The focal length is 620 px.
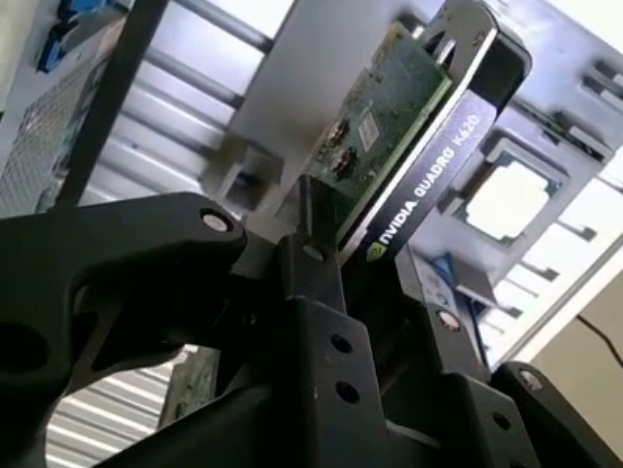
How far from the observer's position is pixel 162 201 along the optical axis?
0.350ft

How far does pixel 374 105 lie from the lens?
153 millimetres

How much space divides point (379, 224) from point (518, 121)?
0.279m

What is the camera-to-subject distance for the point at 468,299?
407 millimetres

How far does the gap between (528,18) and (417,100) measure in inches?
10.16

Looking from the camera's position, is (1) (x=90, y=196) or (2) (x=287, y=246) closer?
(2) (x=287, y=246)

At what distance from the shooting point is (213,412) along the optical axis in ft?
0.255

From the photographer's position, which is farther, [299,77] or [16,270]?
[299,77]

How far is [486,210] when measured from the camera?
394 mm

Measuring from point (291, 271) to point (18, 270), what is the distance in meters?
0.045

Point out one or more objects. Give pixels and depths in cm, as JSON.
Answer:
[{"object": "gpu", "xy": [404, 157], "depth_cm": 12.6}]

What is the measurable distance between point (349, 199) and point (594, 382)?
1.750 metres

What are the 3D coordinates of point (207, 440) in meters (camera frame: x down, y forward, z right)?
(0.024, 0.073, -0.012)

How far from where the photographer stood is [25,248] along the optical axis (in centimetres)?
8.1

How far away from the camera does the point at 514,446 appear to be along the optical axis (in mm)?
87

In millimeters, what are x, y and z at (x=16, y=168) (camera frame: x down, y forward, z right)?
(-28, 269, -127)

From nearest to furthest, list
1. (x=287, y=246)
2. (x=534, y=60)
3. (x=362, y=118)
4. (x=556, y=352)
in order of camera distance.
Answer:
(x=287, y=246) < (x=362, y=118) < (x=534, y=60) < (x=556, y=352)

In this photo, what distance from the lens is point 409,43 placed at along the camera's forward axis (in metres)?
0.150
